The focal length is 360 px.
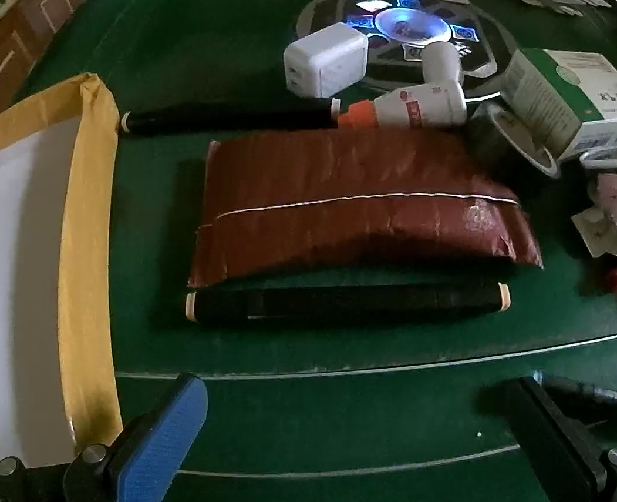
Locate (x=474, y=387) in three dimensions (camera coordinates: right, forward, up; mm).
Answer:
(74, 143, -62)

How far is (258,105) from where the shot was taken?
8.55 inches

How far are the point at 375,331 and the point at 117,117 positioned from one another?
0.738ft

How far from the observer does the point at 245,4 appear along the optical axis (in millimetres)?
290

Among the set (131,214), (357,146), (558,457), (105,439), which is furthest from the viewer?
(131,214)

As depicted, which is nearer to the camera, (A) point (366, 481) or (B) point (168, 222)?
(A) point (366, 481)

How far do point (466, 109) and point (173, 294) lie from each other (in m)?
0.179

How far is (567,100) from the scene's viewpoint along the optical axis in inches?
6.25

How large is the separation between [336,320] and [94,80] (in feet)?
0.727

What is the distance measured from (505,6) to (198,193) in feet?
1.183

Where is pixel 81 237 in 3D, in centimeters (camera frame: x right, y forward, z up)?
(-11.5, 15.7, 0.9)

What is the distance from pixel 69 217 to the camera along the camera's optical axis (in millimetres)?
148

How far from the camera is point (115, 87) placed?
254mm

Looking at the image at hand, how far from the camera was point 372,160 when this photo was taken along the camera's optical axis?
0.554 feet

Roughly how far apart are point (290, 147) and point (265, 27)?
166 mm

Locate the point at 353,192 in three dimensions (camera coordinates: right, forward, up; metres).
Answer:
(0.020, 0.163, 0.027)

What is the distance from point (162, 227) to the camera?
0.190 metres

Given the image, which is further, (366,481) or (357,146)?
(357,146)

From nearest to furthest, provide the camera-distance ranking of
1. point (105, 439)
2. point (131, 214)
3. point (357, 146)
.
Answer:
point (105, 439), point (357, 146), point (131, 214)

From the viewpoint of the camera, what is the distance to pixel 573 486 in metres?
0.054

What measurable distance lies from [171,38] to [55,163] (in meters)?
0.156

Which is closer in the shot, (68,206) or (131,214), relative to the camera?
(68,206)

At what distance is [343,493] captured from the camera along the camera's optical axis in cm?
13.0
